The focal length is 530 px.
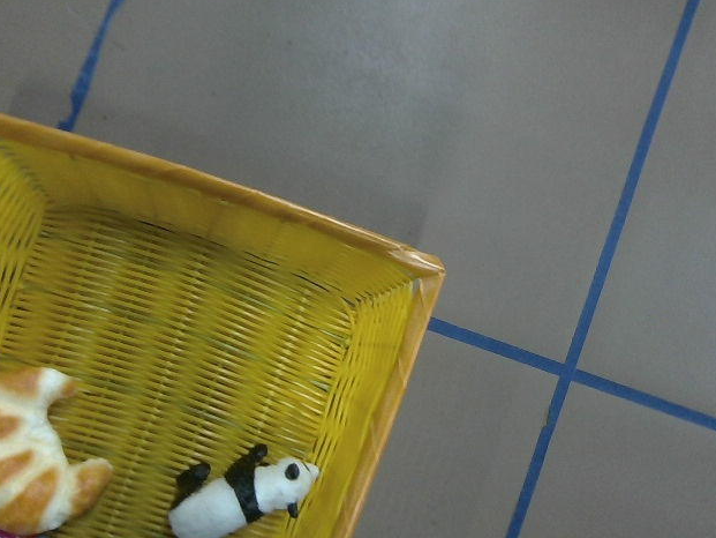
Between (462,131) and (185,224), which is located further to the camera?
(462,131)

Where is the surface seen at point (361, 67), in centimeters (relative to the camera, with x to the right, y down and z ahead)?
(0.3, -14.7, 39.0)

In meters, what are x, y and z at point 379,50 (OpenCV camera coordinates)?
(0.016, -0.161, 0.392)

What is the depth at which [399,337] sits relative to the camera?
1.070ft

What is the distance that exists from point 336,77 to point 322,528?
0.30 m

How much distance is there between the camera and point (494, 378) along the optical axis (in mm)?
403

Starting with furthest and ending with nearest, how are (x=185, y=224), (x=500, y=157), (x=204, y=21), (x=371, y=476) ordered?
(x=500, y=157) > (x=204, y=21) > (x=185, y=224) > (x=371, y=476)

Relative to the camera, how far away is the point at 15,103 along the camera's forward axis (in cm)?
35.1

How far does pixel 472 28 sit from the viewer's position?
40.3 cm

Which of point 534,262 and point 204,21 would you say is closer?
point 204,21

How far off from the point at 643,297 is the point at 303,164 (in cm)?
28.6

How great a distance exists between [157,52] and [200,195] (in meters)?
0.13

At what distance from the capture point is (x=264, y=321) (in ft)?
1.20

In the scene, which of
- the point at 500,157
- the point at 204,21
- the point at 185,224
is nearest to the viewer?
the point at 185,224

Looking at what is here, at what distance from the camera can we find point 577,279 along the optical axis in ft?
1.36

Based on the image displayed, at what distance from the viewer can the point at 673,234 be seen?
0.43 m

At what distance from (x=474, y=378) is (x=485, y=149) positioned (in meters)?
0.17

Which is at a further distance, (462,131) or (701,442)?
(701,442)

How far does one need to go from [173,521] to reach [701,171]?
18.38 inches

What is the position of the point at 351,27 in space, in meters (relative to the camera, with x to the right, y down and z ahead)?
(-0.005, -0.176, 0.389)

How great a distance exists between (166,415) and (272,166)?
184mm

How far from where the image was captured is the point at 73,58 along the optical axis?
35.8 cm

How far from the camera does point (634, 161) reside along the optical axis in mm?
423
